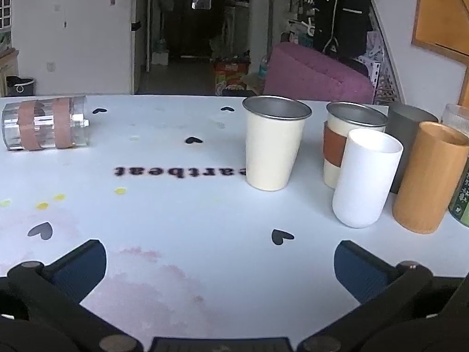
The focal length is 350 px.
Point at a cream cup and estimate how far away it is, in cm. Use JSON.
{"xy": [274, 144], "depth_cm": 39.5}
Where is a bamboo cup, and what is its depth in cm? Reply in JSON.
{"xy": [430, 179], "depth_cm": 33.1}
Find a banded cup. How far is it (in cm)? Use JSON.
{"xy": [334, 146], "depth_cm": 41.7}
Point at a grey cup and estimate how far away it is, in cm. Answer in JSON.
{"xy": [409, 121], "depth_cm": 38.9}
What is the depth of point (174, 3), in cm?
420.8
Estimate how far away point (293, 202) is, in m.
0.414
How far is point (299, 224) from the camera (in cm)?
37.5
